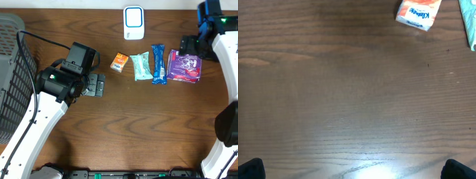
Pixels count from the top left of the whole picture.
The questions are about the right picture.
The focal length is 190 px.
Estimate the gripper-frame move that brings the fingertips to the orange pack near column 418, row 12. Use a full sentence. The end effector reaches the orange pack near column 418, row 12 with its fingertips after moving 3.8 inches right, 2.8 inches up and 8.9 inches forward.
